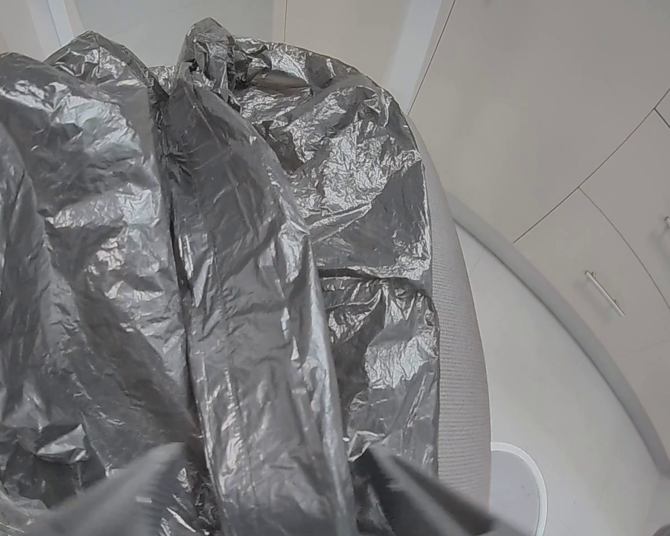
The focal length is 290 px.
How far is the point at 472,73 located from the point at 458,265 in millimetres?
532

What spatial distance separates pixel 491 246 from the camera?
81.2cm

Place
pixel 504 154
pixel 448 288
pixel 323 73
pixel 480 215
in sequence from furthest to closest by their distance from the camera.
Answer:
pixel 480 215, pixel 504 154, pixel 323 73, pixel 448 288

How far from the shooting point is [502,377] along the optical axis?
0.65 m

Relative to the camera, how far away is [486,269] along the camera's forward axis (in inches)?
31.16

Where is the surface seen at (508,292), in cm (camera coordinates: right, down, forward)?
(49.1, 5.7, 77.4)

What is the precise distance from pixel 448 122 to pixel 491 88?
124 mm

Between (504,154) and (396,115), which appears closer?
(396,115)

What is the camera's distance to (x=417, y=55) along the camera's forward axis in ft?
1.78

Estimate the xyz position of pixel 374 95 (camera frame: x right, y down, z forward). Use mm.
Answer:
(31, -119, 190)

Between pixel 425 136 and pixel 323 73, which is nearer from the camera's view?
pixel 323 73

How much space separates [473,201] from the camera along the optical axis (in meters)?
0.70

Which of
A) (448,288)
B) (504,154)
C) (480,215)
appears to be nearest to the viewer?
(448,288)

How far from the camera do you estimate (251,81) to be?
21.4 centimetres

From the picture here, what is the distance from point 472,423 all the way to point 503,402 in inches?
25.13

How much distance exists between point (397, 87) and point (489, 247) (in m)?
0.49

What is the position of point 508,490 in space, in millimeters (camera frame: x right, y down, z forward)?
(288, 321, 339)

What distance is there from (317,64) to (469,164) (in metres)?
0.54

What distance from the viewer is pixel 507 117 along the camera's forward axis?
52.3 cm

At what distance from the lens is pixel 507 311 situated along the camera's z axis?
0.74 metres

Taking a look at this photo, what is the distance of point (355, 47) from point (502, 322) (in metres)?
0.75

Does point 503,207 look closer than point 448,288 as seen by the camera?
No

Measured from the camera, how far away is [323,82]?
0.700ft
